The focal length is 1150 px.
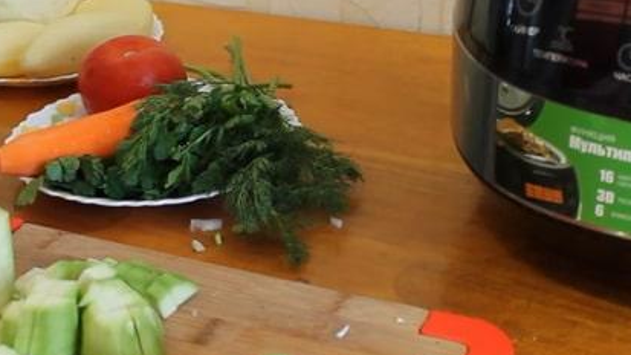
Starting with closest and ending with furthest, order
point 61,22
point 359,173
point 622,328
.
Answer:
1. point 622,328
2. point 359,173
3. point 61,22

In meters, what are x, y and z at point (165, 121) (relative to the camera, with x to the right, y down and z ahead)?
(-0.12, -0.04, 0.92)

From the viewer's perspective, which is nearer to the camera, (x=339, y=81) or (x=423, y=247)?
(x=423, y=247)

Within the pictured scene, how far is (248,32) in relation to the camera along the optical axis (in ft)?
4.20

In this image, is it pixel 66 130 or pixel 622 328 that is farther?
pixel 66 130

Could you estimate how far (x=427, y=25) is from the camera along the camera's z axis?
1.26m

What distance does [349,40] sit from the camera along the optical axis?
126 centimetres

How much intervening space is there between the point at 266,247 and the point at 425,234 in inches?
4.8

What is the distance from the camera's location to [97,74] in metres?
1.02

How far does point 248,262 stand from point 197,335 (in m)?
0.13

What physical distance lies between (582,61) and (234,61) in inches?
14.7

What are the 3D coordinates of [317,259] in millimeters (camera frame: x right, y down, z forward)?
(1, 61, 863)

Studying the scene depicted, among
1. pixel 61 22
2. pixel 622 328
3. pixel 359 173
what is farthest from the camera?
pixel 61 22

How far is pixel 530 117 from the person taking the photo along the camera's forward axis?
75 centimetres

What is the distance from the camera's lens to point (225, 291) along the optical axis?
79 centimetres

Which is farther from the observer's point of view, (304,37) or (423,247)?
(304,37)

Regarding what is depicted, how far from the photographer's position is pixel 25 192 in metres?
0.90

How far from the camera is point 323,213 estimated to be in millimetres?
916

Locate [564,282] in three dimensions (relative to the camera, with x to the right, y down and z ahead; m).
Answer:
(0.18, 0.07, 0.83)

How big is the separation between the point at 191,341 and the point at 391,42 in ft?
1.95

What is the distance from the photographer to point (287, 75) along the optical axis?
1.18 m

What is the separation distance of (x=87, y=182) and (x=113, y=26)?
0.30 meters

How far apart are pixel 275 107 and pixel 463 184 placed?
0.17 metres
